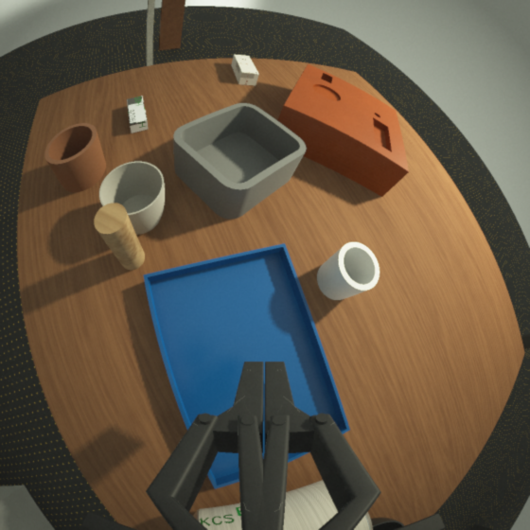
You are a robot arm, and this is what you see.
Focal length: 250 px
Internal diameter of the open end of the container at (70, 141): 1.8 inches
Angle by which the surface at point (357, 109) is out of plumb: 90 degrees
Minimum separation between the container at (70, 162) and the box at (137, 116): 1.7 inches
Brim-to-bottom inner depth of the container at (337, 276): 1.3 inches
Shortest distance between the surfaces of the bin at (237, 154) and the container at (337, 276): 3.2 inches
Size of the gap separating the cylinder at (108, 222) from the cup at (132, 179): 0.2 inches
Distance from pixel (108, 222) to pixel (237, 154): 6.2 inches
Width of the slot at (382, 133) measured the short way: 1.0 inches
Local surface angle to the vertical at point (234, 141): 90 degrees
